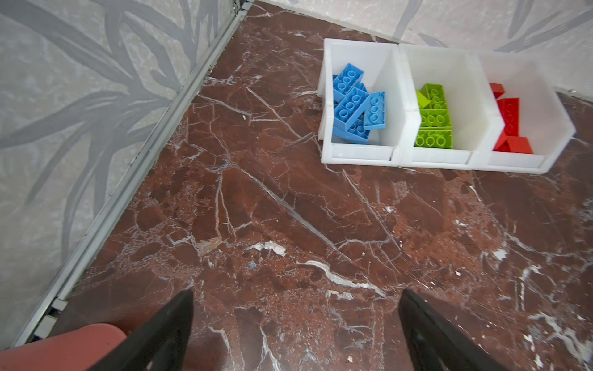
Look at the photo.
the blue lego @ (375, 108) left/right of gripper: right
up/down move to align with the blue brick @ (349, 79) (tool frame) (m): 0.079 up
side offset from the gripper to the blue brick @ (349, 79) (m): 0.094 right
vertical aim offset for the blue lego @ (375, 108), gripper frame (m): 0.039 up
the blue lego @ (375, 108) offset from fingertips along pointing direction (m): 0.293
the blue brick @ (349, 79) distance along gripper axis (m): 0.319
